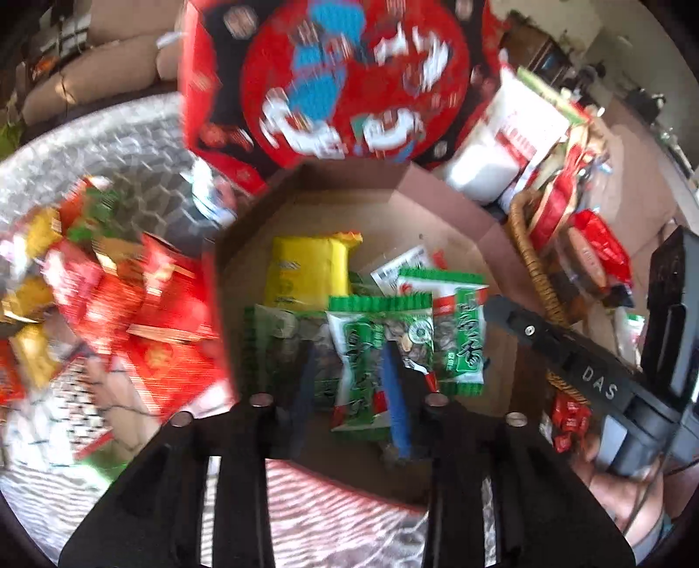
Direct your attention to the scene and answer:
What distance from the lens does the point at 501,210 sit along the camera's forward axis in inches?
14.50

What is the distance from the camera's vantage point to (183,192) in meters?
0.223

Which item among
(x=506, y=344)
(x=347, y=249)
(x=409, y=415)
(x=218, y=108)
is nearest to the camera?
(x=409, y=415)

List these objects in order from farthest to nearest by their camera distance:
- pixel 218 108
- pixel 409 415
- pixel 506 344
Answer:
pixel 506 344 → pixel 218 108 → pixel 409 415

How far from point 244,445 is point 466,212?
26.2cm

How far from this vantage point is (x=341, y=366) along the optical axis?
0.150 meters

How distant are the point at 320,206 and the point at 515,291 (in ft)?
0.669

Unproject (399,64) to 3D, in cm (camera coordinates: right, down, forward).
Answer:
(3.7, -15.3, 14.2)

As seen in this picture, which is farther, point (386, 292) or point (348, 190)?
point (348, 190)

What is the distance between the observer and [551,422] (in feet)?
0.729

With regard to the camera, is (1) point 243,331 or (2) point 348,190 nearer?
(1) point 243,331

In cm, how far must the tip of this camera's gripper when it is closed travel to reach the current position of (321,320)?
3.6

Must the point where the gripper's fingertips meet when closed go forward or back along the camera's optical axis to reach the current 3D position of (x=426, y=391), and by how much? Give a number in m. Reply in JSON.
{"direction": "back", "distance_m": 0.045}

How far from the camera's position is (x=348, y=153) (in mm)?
208

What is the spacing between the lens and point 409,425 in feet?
0.233

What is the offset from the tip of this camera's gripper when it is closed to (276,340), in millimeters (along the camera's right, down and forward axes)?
(-43, 0, 26)

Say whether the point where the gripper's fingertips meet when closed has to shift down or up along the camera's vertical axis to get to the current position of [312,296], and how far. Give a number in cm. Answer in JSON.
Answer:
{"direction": "up", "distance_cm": 2.5}

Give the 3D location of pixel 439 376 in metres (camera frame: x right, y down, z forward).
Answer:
(0.062, 0.064, 0.167)

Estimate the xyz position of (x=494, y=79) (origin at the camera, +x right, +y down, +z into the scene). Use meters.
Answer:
(0.130, -0.179, 0.161)

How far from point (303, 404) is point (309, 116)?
180mm

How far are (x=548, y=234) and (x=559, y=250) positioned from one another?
0.258ft

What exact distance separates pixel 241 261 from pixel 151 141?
9.95 inches

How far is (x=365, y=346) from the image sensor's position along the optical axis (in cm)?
15.4

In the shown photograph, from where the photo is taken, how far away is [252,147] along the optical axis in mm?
172

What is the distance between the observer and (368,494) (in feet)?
0.328

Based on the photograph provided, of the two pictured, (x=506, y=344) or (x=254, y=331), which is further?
(x=506, y=344)

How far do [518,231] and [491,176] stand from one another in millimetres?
97
